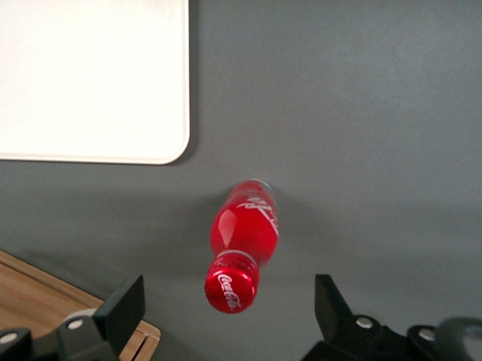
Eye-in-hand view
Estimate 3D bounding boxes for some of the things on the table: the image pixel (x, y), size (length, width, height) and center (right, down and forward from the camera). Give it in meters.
1. red Coca-Cola bottle: [245, 231], [0.048, 0.044, 0.180], [0.004, 0.034, 0.239] m

